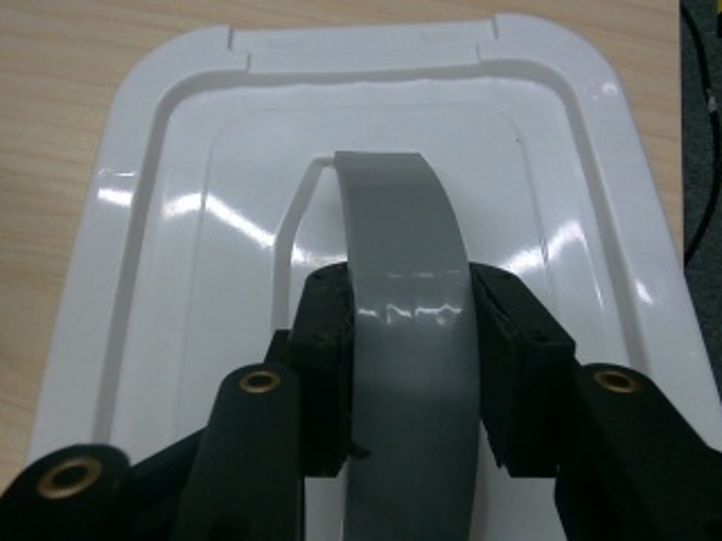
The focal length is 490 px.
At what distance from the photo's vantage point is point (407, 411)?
0.082 metres

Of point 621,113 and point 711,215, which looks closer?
point 621,113

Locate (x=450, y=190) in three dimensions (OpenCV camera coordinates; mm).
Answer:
(30, -27, 165)

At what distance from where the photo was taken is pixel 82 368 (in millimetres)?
138

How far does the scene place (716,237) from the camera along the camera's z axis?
2.832 ft

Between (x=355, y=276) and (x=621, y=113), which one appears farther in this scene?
(x=621, y=113)

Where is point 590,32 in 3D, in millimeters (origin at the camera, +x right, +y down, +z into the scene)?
(91, -94, 192)

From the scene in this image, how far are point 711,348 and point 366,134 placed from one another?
873mm

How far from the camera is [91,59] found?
180mm

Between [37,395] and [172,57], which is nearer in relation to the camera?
[37,395]

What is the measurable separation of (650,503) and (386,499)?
45 millimetres

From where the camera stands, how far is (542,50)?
17.7 cm

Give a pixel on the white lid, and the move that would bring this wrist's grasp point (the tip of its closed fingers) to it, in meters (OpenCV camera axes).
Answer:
(168, 226), offset (-0.072, -0.021, 0.045)

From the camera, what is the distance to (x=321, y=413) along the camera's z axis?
0.076 m

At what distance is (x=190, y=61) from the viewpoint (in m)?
0.169

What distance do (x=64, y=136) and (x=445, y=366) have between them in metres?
0.158

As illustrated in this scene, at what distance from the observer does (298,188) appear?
16.4cm

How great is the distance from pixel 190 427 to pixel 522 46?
0.170m
